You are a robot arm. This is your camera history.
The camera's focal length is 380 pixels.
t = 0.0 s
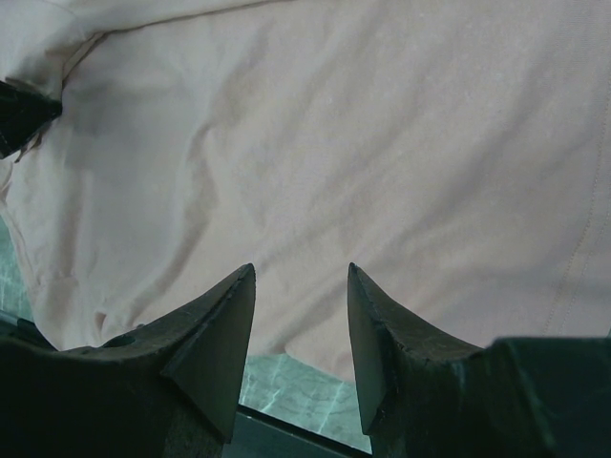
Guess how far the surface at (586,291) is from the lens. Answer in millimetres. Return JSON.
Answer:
{"estimate_mm": 186}
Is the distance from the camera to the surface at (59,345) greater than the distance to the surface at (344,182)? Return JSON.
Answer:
{"estimate": true}
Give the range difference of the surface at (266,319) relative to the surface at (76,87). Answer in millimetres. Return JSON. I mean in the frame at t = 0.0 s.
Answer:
{"estimate_mm": -73}
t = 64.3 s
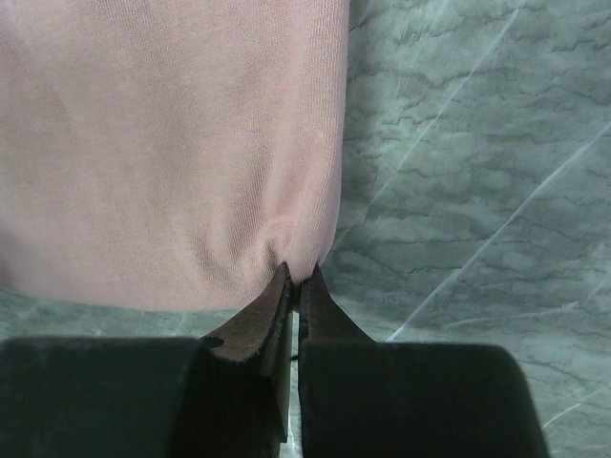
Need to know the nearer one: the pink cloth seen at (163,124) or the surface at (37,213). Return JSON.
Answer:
{"estimate": "pink cloth seen at (163,124)"}
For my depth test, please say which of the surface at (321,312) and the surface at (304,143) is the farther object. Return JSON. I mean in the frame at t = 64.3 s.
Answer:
{"estimate": "surface at (304,143)"}
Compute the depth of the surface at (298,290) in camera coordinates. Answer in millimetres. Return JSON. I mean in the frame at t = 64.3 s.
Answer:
{"estimate_mm": 122}
